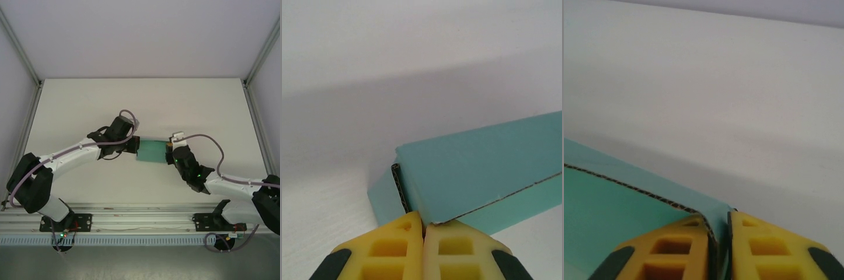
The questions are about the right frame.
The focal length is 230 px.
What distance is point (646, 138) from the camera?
10.74 inches

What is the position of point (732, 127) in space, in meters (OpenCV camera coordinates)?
(0.035, -0.015, 0.278)

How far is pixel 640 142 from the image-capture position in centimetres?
26.9

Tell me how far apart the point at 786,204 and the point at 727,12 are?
18.14 inches

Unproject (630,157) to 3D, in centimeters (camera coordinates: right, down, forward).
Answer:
(-8.0, 1.9, 25.6)

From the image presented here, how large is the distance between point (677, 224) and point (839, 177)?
210 mm

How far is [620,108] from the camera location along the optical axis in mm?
310

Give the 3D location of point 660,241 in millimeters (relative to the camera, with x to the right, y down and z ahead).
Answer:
(-14, 32, 73)

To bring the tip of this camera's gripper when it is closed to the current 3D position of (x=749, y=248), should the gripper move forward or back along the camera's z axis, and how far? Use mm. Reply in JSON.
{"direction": "back", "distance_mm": 29}

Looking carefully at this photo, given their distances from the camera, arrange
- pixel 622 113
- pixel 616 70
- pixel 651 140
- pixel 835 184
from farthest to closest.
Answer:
pixel 616 70
pixel 622 113
pixel 651 140
pixel 835 184

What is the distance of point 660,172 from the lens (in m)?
0.242

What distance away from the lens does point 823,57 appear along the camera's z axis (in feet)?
1.233

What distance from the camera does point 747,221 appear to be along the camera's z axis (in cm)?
8.2

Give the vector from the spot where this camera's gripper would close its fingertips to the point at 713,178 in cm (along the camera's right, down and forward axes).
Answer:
(0.2, 0.4, 14.1)

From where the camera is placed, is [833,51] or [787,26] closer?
[833,51]

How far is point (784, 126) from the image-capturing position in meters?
0.275

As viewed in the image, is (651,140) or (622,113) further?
(622,113)

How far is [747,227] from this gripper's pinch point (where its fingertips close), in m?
0.020

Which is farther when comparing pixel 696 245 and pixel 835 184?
pixel 835 184

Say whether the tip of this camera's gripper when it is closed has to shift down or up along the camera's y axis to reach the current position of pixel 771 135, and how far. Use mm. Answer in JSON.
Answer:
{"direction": "up", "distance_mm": 41}

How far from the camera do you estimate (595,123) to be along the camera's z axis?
293 millimetres

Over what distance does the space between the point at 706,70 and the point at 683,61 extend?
4.9cm

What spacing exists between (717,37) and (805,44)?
0.541 feet

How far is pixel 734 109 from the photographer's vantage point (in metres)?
0.299

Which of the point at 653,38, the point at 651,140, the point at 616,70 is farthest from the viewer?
the point at 653,38

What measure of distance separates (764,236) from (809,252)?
1.4 cm

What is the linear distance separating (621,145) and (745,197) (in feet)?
0.498
